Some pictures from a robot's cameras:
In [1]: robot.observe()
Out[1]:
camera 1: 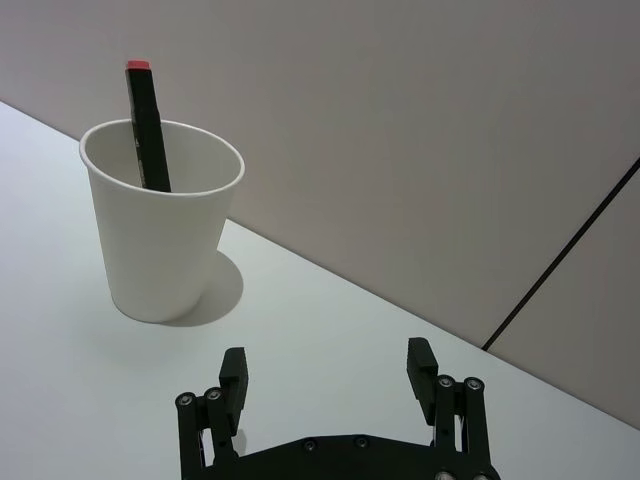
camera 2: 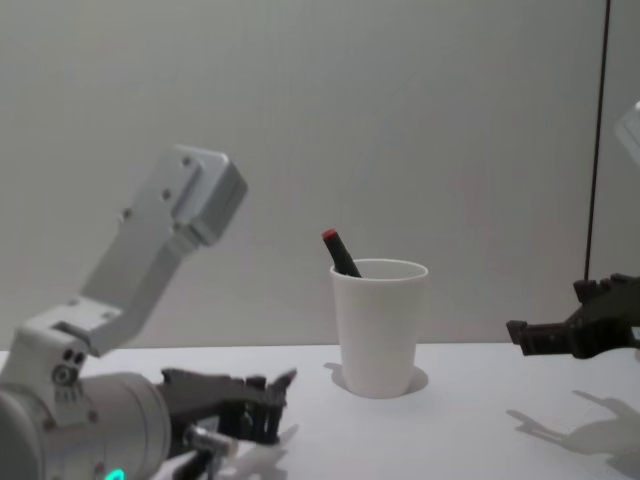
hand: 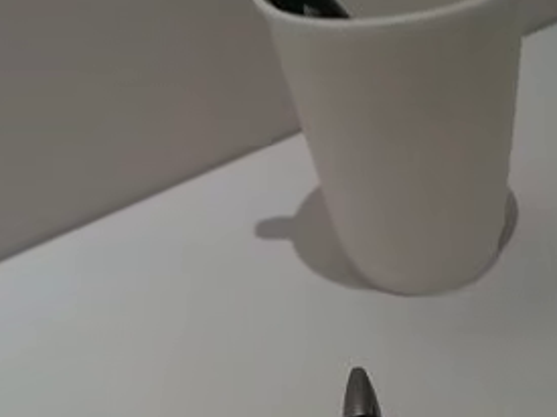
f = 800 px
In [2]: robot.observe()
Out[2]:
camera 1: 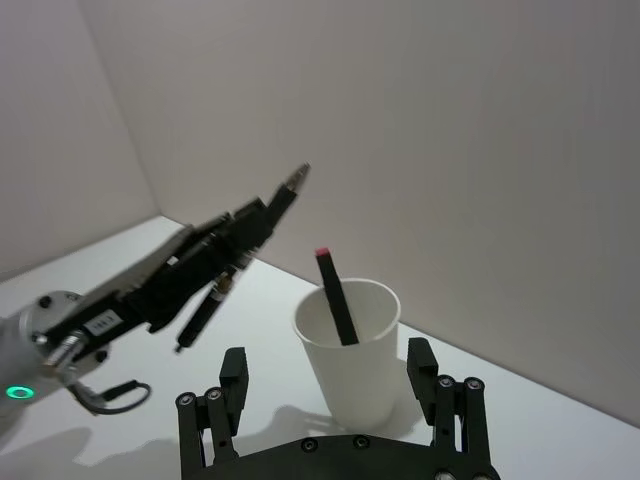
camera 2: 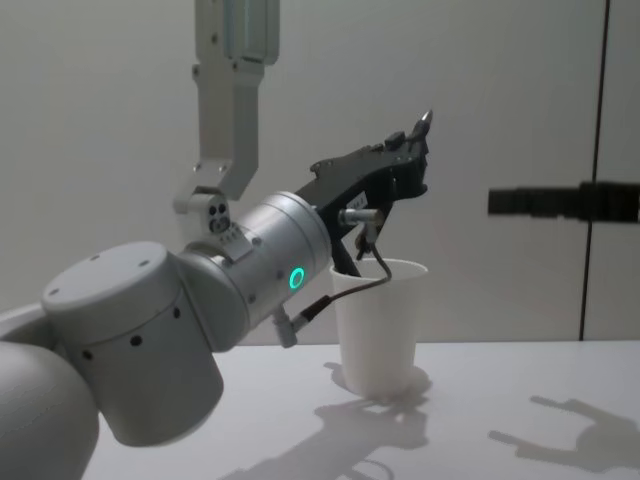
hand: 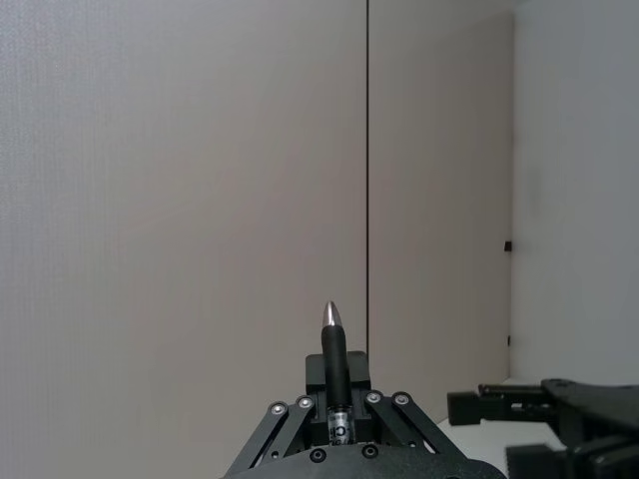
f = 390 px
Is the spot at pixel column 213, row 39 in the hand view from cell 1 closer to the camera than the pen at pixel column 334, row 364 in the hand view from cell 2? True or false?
false
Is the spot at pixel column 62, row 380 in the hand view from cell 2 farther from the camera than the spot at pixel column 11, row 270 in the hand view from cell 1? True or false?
false
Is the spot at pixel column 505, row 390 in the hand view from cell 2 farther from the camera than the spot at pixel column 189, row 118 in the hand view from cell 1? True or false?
false
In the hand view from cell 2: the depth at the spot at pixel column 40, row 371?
24.4 cm
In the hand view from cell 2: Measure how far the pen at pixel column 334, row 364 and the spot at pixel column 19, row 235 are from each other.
21.0 cm
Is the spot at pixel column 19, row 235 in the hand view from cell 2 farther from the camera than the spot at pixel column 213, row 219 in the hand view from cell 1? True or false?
false
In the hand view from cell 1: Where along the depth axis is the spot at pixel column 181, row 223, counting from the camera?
34.0 cm
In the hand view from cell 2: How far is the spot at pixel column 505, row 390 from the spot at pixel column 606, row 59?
59.4 cm
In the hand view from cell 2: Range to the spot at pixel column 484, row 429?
55.7 cm
